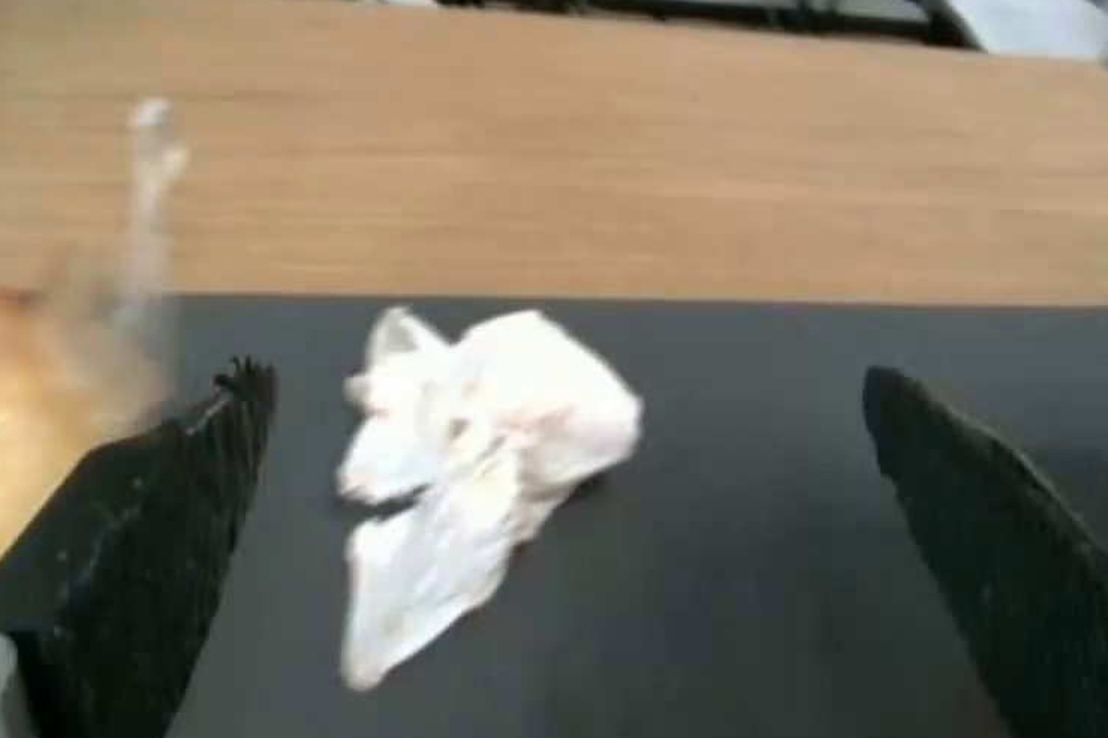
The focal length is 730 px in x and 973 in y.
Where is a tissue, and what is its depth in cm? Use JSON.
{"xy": [476, 448], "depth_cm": 21.7}
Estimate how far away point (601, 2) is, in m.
2.677
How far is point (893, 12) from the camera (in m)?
2.757
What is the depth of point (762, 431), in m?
0.267
